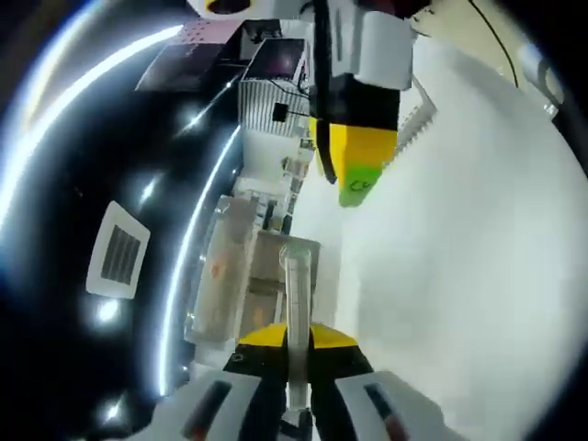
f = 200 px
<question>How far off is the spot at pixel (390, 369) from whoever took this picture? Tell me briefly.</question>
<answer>About 0.4 feet from the camera.</answer>
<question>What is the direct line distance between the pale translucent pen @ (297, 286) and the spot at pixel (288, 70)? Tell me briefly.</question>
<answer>Best guess: 2.8 feet.</answer>
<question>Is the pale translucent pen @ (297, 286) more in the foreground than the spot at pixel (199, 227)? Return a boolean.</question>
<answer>true</answer>
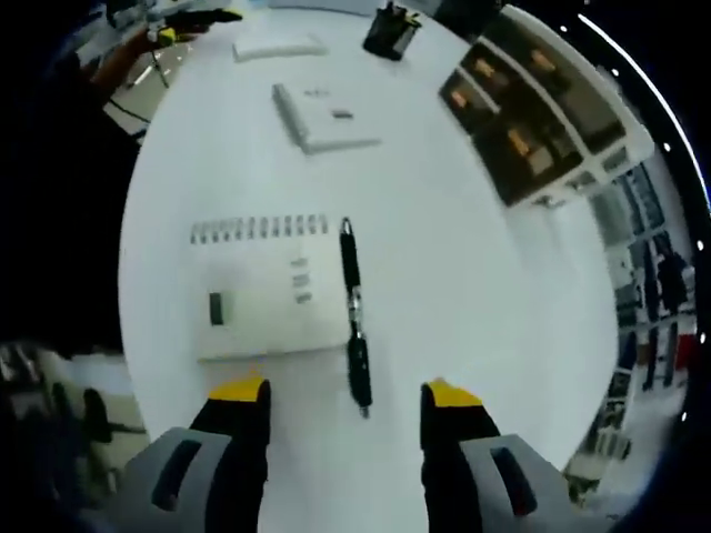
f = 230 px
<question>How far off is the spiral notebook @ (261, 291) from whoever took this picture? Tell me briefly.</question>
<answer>About 0.5 feet from the camera.</answer>
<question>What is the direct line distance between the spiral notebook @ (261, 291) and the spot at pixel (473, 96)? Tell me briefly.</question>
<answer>Best guess: 1.1 feet.</answer>
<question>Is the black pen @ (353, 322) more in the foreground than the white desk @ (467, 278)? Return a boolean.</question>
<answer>true</answer>
